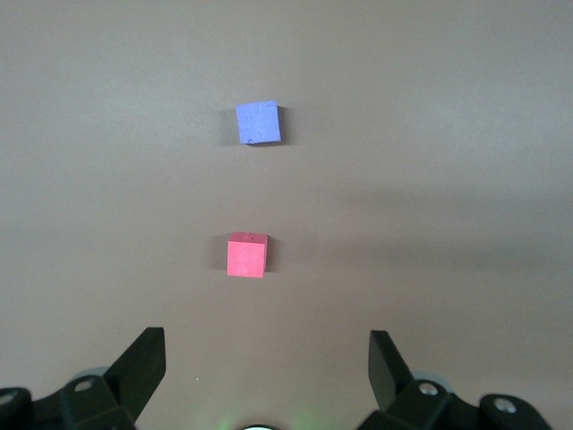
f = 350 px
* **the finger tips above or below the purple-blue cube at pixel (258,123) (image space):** below
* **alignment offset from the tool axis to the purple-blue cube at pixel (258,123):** 4 cm left and 17 cm up
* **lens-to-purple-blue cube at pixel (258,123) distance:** 53 cm
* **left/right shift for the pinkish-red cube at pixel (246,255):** 6 cm left
